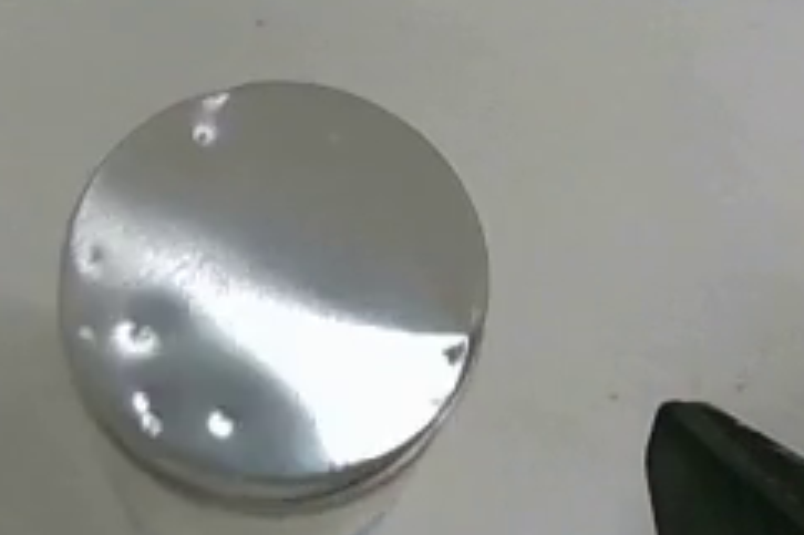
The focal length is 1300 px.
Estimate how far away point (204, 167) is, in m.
0.174
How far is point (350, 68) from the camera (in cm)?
35.2
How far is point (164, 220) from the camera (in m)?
0.171
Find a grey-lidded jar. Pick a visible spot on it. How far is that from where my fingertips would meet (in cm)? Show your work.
Where the fingertips would meet: pixel (283, 435), depth ≈ 14.9 cm
Grey-lidded jar: pixel (277, 254), depth ≈ 17.0 cm
Ahead = object depth - fingertip depth = 17.0 - 14.9 = 2.1 cm
Right of the fingertips ≈ -0.1 cm
Down from the fingertips ≈ -2.1 cm
Straight-line distance = sqrt(ahead^2 + right^2 + down^2) = sqrt(2.1^2 + (-0.1)^2 + (-2.1)^2) = 3.0 cm
